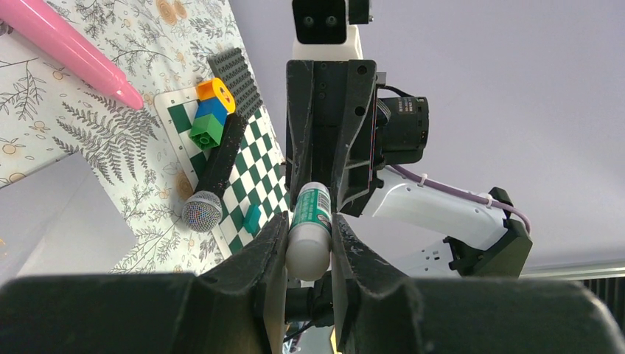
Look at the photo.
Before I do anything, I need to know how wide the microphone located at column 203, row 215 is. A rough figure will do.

about 5 centimeters

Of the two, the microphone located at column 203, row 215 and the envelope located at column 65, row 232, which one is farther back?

the microphone

